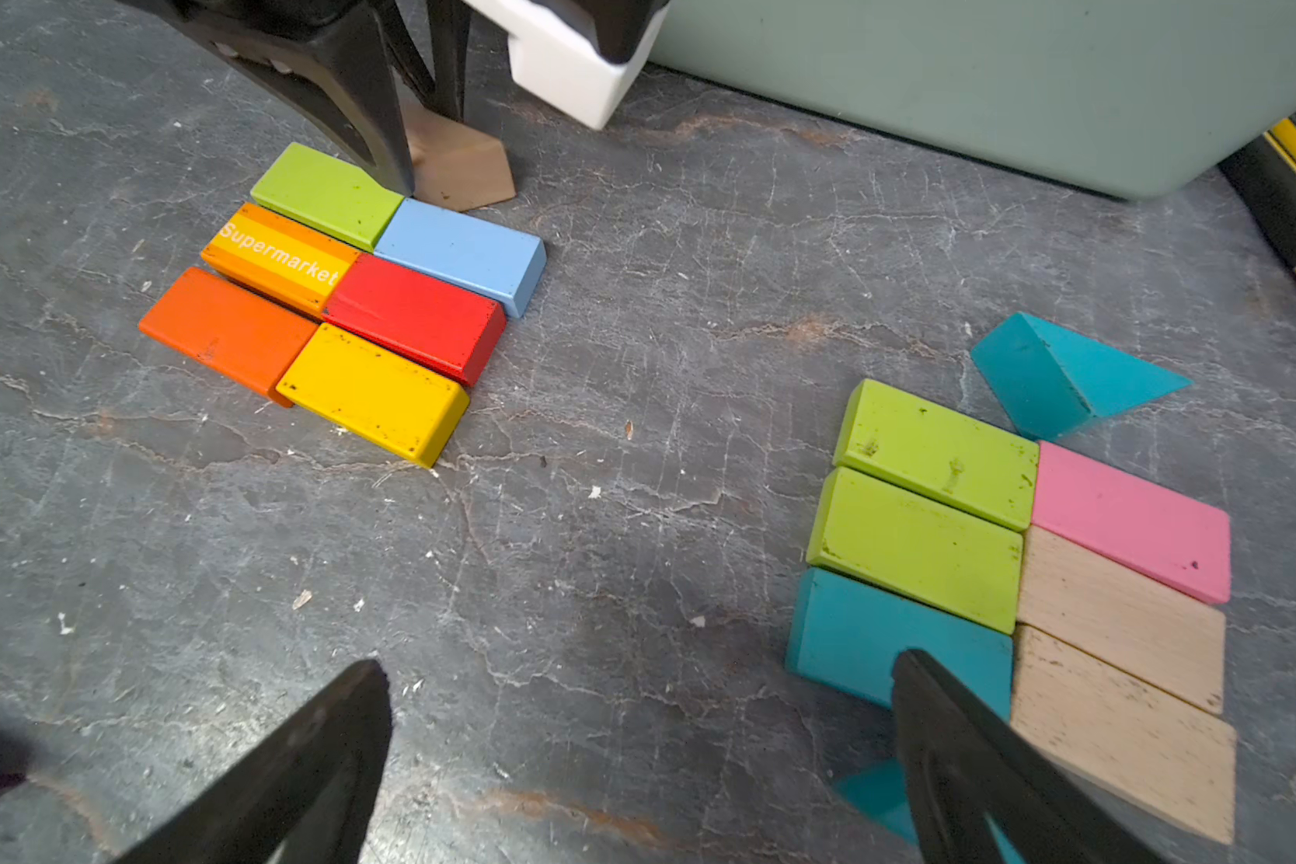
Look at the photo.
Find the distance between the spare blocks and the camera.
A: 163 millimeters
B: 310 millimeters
A
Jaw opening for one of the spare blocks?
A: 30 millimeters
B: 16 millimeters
A
